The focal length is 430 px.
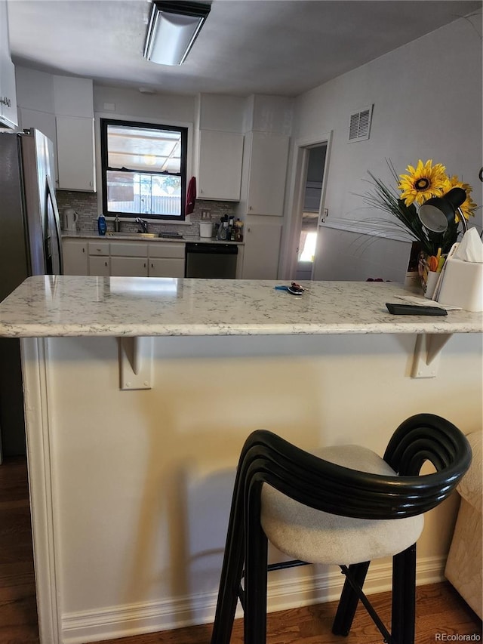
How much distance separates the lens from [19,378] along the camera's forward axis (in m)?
2.28

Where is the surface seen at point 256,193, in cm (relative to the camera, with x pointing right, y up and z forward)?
(17, 142, 478)

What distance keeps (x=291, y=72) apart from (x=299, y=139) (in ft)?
2.95

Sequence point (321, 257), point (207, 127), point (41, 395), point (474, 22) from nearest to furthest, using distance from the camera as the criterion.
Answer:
point (41, 395), point (474, 22), point (321, 257), point (207, 127)

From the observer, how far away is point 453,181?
1325mm

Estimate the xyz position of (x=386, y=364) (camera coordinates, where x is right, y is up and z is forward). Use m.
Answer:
(0.46, -0.13, 1.37)

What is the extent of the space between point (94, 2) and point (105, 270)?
261 cm

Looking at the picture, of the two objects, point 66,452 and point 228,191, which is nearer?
point 66,452

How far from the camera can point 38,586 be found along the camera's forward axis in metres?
1.27

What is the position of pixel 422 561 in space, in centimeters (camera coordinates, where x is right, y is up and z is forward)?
(70, -93, 168)

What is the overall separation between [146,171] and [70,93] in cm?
109

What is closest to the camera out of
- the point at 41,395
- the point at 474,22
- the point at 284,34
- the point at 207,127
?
the point at 41,395

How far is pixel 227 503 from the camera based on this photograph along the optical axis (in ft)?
4.61

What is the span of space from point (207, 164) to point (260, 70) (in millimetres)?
1397

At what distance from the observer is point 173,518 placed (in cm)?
137

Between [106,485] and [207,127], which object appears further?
[207,127]

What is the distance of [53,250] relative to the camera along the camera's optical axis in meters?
2.52

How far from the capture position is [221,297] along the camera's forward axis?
4.02ft

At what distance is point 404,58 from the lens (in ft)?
9.29

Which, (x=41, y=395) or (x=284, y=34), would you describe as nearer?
(x=41, y=395)

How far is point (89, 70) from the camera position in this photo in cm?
407

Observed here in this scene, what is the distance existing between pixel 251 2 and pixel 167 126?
9.40 ft

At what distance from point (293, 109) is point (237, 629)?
460 cm
